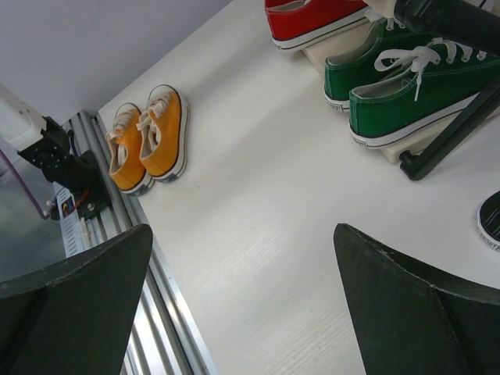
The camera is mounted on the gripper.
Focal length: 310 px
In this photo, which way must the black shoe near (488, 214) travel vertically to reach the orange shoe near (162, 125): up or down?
Up.
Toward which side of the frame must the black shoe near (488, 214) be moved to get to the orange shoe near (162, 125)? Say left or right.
Left.
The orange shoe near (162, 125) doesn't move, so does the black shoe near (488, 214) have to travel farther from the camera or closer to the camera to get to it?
Farther.
